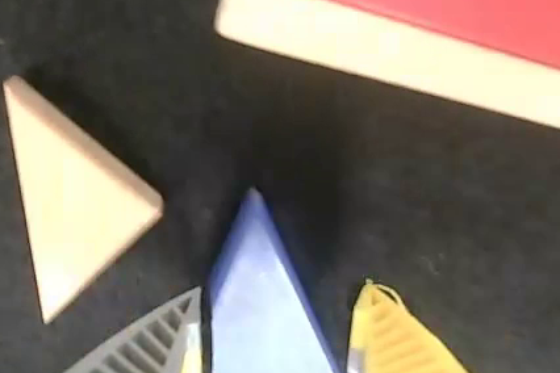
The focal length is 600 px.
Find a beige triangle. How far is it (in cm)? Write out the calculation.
Position in the image: (75, 200)
Endpoints: (22, 201), (143, 180)
Apparent size = √((143 - 22)² + (201 - 180)²) = 123 px
True size ≈ 2.2 cm
Depth = focal length × true size / apparent size = 600 × 2.2 / 123 = 10.7 cm
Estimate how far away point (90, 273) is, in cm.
11.7
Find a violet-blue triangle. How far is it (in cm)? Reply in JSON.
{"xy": [264, 327], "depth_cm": 12.9}
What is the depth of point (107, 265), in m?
0.12
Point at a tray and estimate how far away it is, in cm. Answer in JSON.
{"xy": [410, 45], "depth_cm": 10.0}
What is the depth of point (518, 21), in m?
0.10
